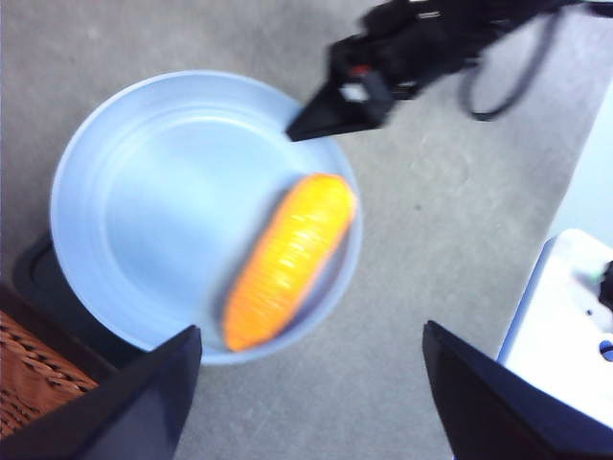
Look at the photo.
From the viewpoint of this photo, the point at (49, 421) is 7.6 centimetres away.
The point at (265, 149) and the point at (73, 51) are 23.4 centimetres apart.
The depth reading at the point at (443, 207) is 44.7 centimetres.
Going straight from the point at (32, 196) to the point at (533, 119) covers 53.0 centimetres.
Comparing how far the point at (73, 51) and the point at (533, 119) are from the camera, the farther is the point at (533, 119).
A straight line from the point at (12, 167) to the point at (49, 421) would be 38.2 centimetres long.
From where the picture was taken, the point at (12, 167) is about 37.9 centimetres away.
